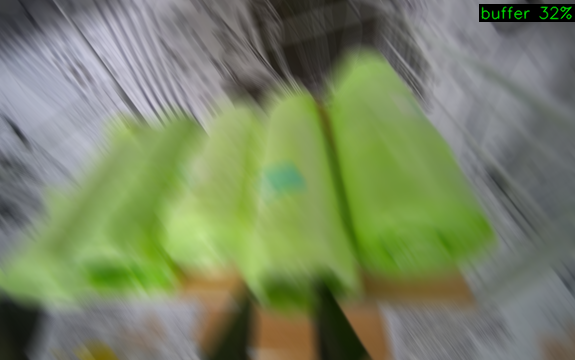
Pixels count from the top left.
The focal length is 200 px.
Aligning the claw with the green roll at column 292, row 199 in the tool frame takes 0.1 inches right and 1.7 inches up.
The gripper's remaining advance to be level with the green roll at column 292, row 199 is 0.4 inches.
